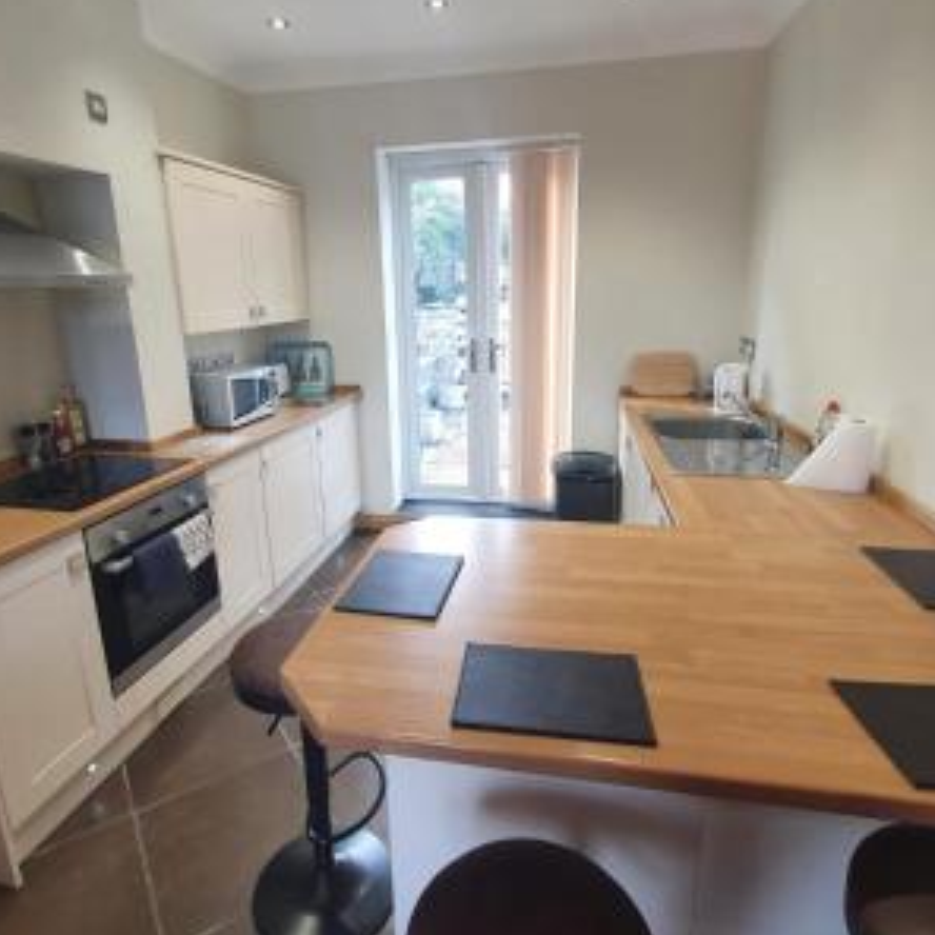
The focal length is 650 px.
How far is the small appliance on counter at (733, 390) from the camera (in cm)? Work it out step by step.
Edge pixels: (730, 361), (730, 414)
True size ≈ 26.7 cm
Size in the image = 414 - 361 = 53 px
Distance = focal length · true size / size in the image = 650 · 26.7 / 53 = 327.5 cm
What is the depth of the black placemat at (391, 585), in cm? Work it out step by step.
Edge pixels: (335, 606), (462, 558)
True size ≈ 29.0 cm
Size in the image = √((462 - 335)² + (606 - 558)²) = 136 px
Distance = focal length · true size / size in the image = 650 · 29.0 / 136 = 138.6 cm
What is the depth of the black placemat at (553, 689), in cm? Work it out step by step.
Edge pixels: (456, 685), (649, 703)
True size ≈ 30.4 cm
Size in the image = √((649 - 456)² + (703 - 685)²) = 194 px
Distance = focal length · true size / size in the image = 650 · 30.4 / 194 = 101.9 cm
